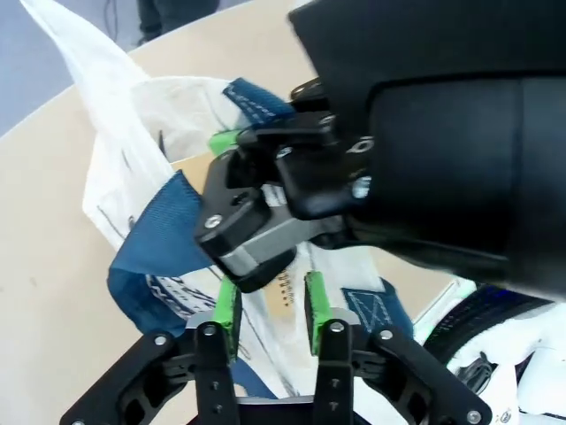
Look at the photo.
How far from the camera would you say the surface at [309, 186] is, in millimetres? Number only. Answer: 83
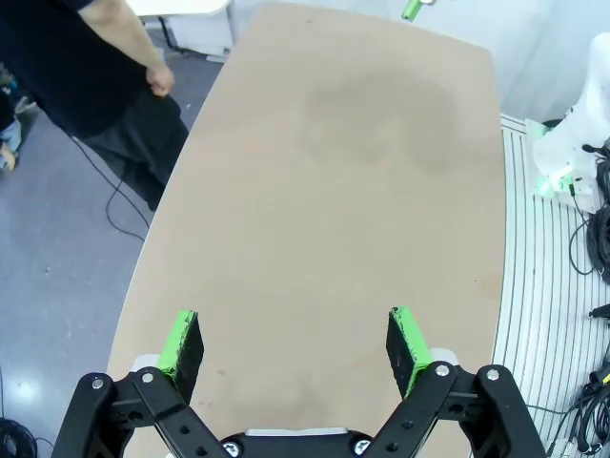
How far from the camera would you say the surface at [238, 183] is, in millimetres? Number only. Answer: 453
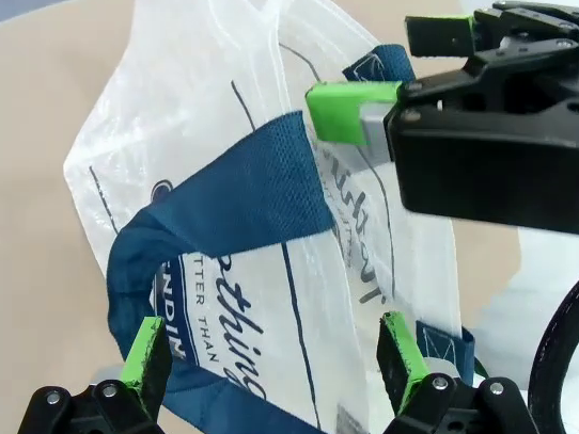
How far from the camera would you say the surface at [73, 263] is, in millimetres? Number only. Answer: 325
